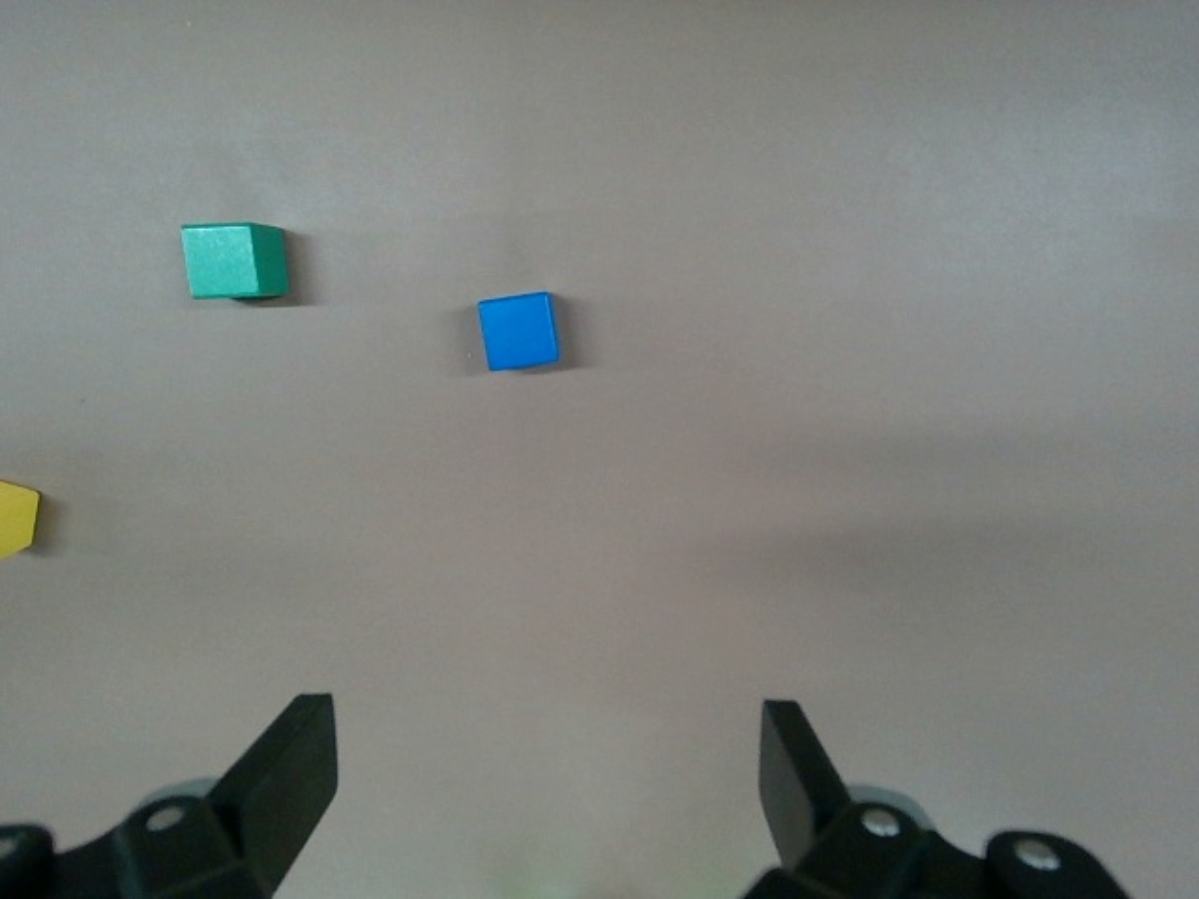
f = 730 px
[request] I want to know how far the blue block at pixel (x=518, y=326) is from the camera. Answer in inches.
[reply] It's 19.8 inches away.
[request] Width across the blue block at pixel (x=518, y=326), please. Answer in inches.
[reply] I'd put it at 1.9 inches.
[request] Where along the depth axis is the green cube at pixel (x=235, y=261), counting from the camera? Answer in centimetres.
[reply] Roughly 49.3 centimetres from the viewpoint.
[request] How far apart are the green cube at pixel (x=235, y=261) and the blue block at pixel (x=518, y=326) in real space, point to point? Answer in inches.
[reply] My estimate is 7.8 inches.
